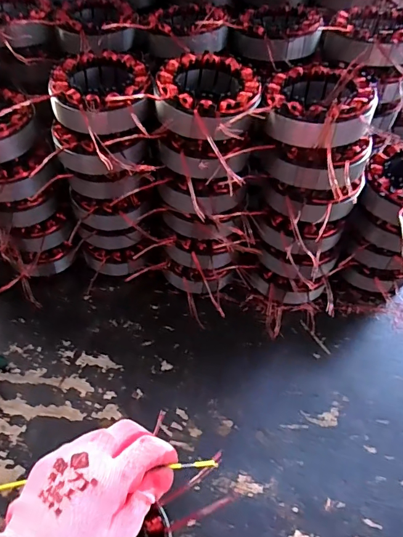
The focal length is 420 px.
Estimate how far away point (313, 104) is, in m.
0.32
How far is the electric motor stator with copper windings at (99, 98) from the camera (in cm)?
35.6
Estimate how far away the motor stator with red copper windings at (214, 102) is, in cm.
35.0
